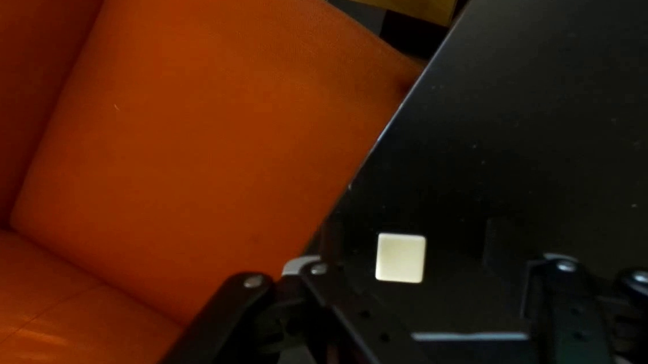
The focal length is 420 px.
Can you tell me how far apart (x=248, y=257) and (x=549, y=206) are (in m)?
0.53

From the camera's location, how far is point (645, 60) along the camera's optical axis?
0.505 ft

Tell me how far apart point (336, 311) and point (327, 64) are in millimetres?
530

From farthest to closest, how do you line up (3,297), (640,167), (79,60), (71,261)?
1. (71,261)
2. (79,60)
3. (3,297)
4. (640,167)

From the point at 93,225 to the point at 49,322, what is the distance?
0.500 feet

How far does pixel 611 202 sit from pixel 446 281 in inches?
2.81

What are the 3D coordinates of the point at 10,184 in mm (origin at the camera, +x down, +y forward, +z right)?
(3, 654, -474)

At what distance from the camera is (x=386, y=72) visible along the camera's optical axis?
0.59 meters

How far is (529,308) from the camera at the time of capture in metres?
0.13

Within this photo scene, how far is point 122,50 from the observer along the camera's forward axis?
0.62 m

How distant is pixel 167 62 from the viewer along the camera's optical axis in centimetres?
61.2

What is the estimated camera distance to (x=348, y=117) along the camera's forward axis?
0.59 metres

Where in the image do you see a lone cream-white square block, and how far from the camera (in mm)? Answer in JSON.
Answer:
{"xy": [401, 258], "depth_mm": 173}

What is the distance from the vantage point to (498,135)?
6.42 inches

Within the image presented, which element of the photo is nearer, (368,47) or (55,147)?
(368,47)

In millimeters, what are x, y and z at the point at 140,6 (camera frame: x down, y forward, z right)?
(-247, 607, -258)

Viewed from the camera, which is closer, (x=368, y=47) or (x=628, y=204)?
(x=628, y=204)

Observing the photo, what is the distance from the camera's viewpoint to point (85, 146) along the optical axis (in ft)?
2.12
